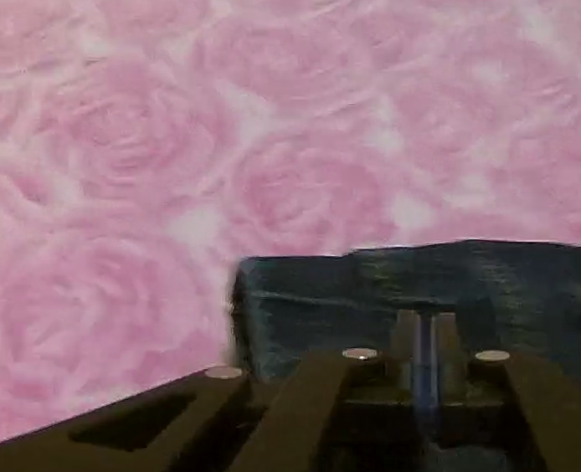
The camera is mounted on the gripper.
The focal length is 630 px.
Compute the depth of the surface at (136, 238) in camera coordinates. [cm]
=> 29.1 cm.
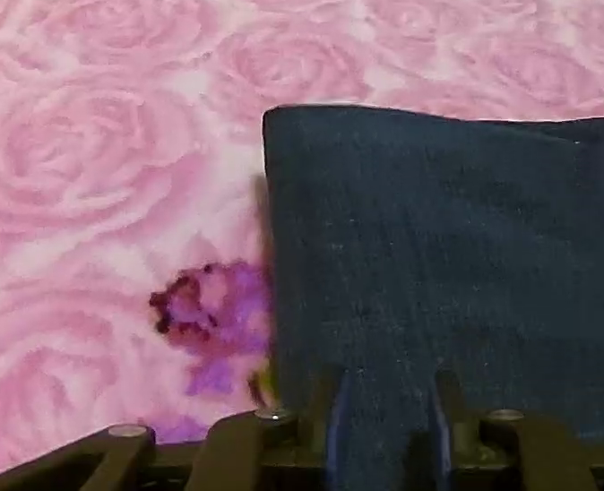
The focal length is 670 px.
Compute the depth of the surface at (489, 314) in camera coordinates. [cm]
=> 20.1 cm.
